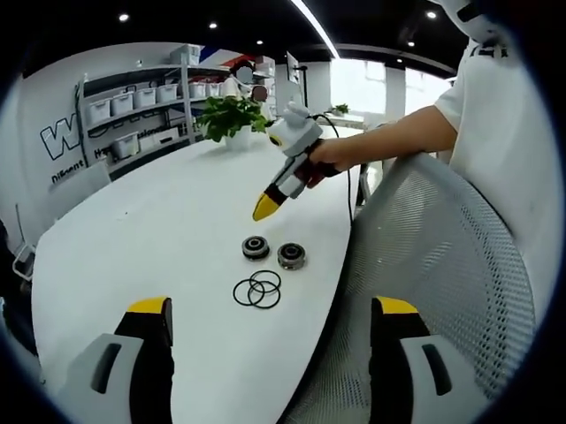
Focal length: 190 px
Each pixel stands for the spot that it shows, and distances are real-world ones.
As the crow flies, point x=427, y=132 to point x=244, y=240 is 0.36 m.
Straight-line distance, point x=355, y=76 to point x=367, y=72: 0.38 m.
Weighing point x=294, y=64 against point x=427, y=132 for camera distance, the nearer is point x=427, y=132.
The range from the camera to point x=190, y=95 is 2.11 m.
